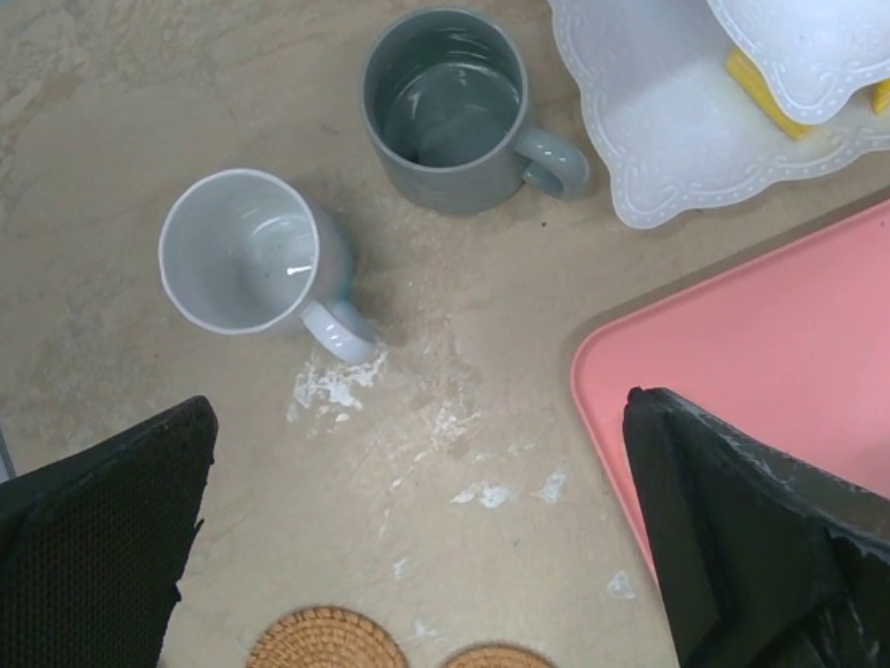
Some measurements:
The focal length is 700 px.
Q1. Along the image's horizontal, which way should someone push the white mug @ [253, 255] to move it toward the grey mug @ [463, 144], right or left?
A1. right

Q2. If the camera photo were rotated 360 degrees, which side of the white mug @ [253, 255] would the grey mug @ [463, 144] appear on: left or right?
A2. right

